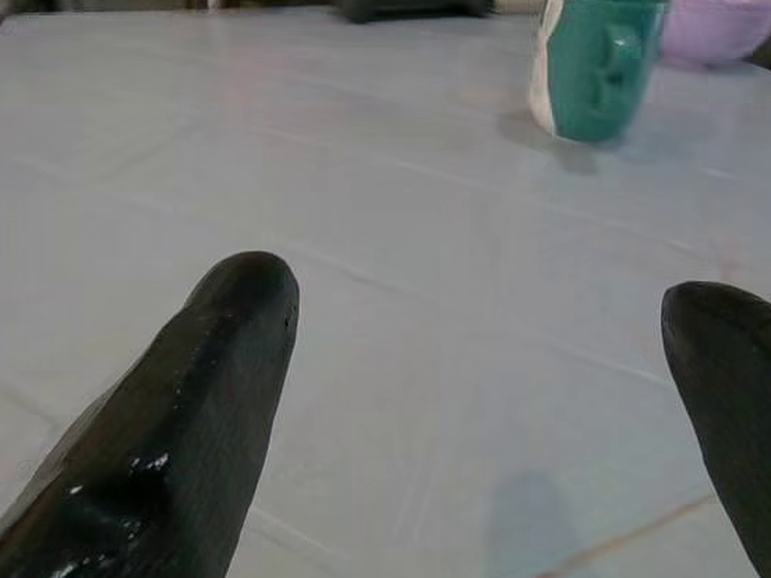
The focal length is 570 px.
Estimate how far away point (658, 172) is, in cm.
36.9
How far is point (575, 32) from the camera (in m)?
0.345
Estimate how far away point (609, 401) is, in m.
0.204
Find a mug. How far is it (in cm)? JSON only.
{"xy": [596, 60], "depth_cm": 34.4}
